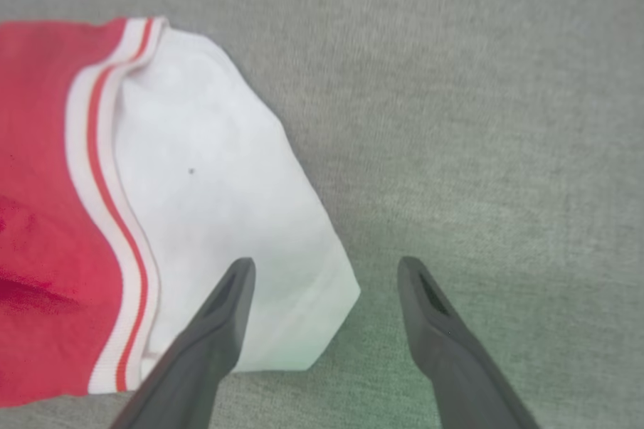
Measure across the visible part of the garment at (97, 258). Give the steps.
Actual size ~ 13.9 cm
Endpoints: (68, 23), (114, 391)
Size in the image = sqrt((114 - 68)**2 + (391 - 23)**2) = 371 px
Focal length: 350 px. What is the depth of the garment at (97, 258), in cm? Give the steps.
Depth = focal length * actual size / size in the image = 350 * 13.9 / 371 = 13.1 cm
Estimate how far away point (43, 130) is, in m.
0.119
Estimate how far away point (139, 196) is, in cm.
12.6
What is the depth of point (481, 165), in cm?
13.6
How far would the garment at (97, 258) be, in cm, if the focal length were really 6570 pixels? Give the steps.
Depth = focal length * actual size / size in the image = 6570 * 13.9 / 371 = 246.2 cm
